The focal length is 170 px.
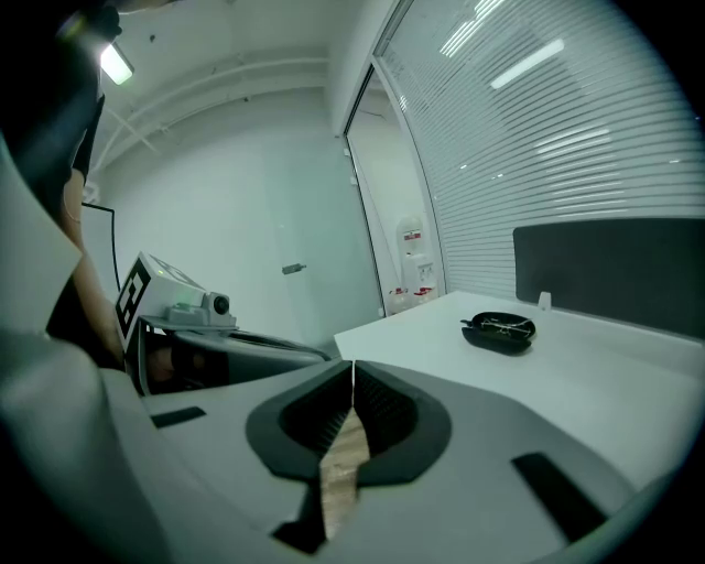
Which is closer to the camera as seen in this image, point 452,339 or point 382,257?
point 452,339

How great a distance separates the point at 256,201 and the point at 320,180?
59.6 centimetres

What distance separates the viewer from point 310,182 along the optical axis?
4.399ft

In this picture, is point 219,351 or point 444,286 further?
point 444,286

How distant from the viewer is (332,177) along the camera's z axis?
1.383 metres

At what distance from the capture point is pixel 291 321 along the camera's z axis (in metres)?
1.357

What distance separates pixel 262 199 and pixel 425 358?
5.199 ft

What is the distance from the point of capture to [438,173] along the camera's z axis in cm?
59.8

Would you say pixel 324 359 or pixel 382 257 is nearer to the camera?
pixel 324 359

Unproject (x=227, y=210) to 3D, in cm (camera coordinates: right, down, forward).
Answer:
(-109.6, -61.1, 118.9)

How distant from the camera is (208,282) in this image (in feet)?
3.868

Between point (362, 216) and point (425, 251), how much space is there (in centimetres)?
74.9

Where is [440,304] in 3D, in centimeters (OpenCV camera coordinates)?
(33.1, 9.1, 58.6)

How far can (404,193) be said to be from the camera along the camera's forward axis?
176.0 cm

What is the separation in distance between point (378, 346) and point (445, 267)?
52.4 cm

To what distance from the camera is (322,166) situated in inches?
53.45

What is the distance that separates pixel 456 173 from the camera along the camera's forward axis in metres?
0.525

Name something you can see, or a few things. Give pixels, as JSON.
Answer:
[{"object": "table", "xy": [617, 362]}, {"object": "glasses case", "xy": [497, 337]}]
